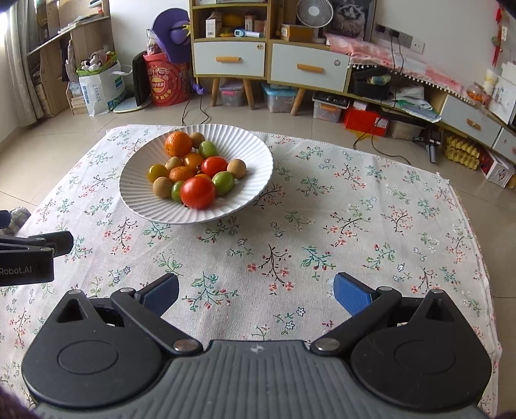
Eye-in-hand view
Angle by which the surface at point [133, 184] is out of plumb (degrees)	61
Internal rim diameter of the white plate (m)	0.194
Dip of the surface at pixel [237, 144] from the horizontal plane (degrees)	29
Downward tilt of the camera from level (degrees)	49
